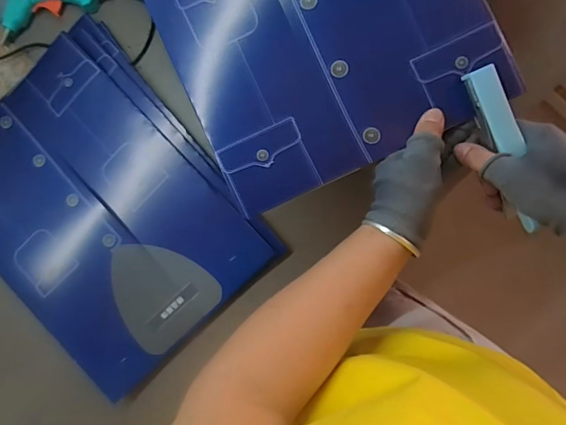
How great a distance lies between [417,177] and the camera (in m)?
0.35

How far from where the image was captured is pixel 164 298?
490 millimetres

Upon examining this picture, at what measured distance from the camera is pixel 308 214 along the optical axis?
499 millimetres

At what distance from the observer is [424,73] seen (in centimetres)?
38.2

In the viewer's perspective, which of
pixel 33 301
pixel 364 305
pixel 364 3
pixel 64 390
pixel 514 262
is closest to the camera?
pixel 364 305

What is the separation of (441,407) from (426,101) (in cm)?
26.8

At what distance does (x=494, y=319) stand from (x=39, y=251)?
44.64 inches

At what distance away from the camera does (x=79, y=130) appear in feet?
1.58

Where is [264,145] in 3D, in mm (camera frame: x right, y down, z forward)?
(-19, -63, 370)

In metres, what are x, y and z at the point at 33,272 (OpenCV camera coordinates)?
(-0.322, 0.077, 0.476)

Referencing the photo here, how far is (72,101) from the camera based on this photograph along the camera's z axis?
480mm

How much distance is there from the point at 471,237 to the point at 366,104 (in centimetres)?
91.2

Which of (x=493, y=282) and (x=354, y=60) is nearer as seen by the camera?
(x=354, y=60)

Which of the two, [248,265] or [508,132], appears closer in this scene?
[508,132]

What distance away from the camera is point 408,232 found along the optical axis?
35.2 centimetres

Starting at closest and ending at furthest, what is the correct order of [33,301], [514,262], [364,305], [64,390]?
1. [364,305]
2. [33,301]
3. [64,390]
4. [514,262]

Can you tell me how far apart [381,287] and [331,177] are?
4.24 inches

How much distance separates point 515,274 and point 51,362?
1.10 metres

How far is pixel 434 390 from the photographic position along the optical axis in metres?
0.25

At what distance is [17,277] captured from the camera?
1.546ft

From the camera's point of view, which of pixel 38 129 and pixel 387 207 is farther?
pixel 38 129

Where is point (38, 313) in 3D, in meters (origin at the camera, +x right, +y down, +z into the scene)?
(-0.316, 0.131, 0.478)

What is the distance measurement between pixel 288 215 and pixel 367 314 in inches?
7.30
